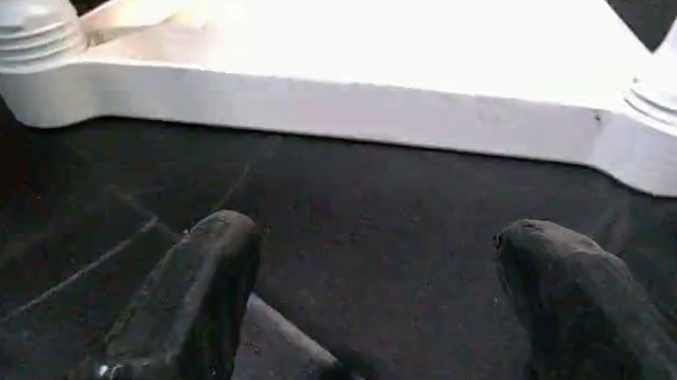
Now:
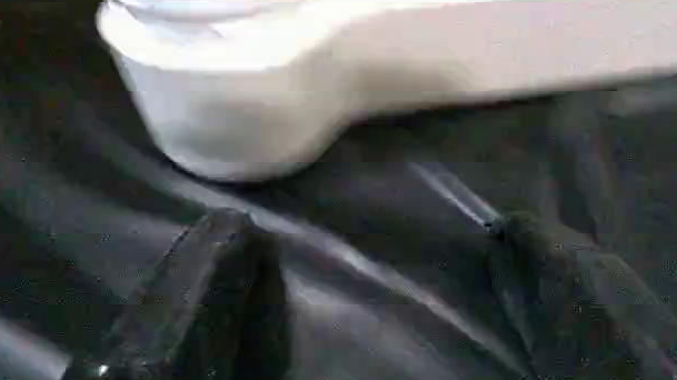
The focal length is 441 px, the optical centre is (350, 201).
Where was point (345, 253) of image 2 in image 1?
out of view
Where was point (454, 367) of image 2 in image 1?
out of view
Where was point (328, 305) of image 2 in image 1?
out of view
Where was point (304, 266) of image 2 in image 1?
out of view
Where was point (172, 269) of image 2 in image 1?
on the gripper
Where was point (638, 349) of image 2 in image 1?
on the gripper
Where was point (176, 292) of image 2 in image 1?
on the gripper
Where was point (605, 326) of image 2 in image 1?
on the gripper
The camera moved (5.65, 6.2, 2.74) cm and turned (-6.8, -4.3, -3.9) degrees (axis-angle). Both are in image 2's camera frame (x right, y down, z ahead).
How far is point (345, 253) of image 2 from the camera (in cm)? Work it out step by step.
Same point in image 1: out of view, so can't triangulate
Depth ≈ 11.4 cm
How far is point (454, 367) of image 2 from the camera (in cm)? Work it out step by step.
Same point in image 1: out of view, so can't triangulate
Depth ≈ 10.2 cm
